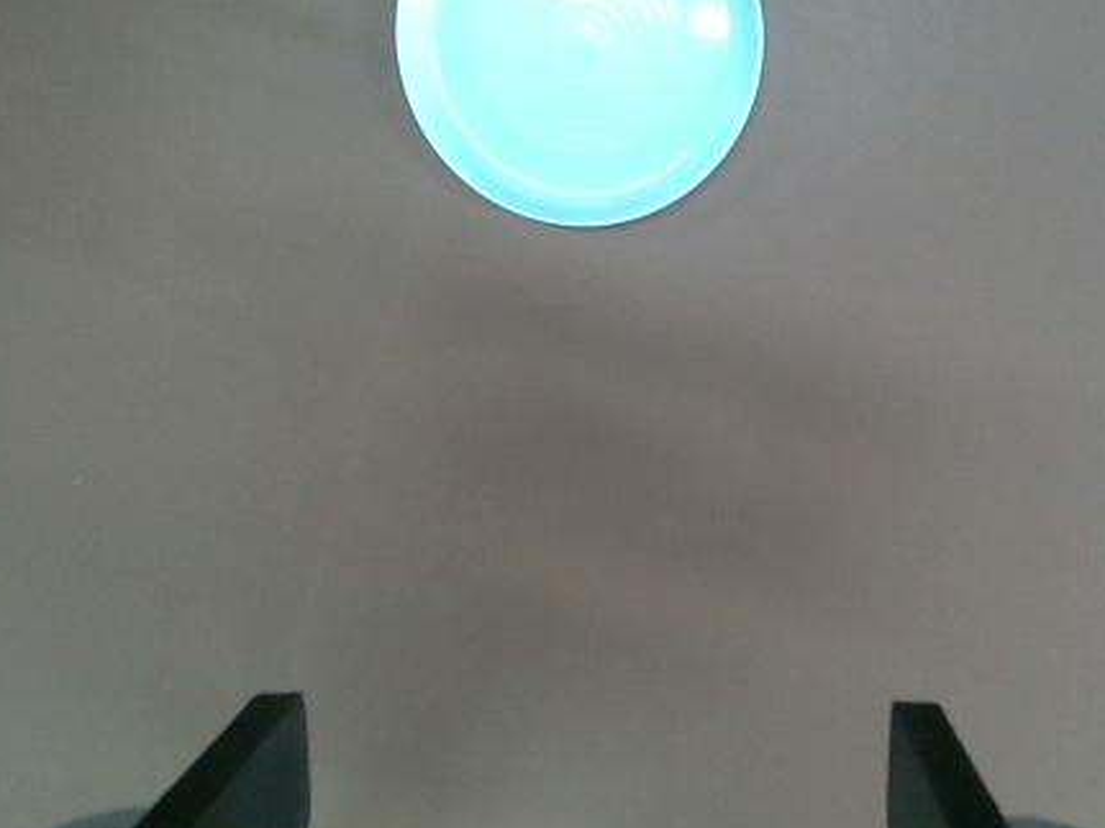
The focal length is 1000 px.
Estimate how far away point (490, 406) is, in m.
0.566
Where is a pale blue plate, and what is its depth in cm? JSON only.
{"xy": [578, 26], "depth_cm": 51.0}
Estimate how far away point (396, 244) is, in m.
0.543
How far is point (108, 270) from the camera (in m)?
0.547
